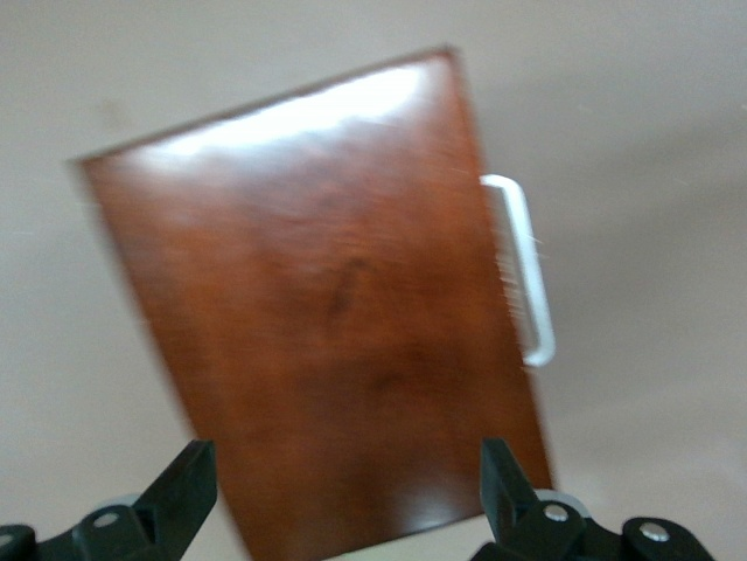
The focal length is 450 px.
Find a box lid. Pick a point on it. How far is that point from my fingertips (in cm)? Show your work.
Where the fingertips would meet: at (348, 456), depth ~ 16.4 cm
Box lid: at (327, 303), depth ~ 31.5 cm
Ahead = object depth - fingertip depth = 31.5 - 16.4 = 15.1 cm
Right of the fingertips ~ -2.4 cm
Down from the fingertips ~ -5.0 cm
Straight-line distance = sqrt(ahead**2 + right**2 + down**2) = sqrt(15.1**2 + (-2.4)**2 + (-5.0)**2) = 16.1 cm
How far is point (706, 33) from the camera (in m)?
0.481
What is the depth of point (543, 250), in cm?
52.6
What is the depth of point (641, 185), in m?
0.514
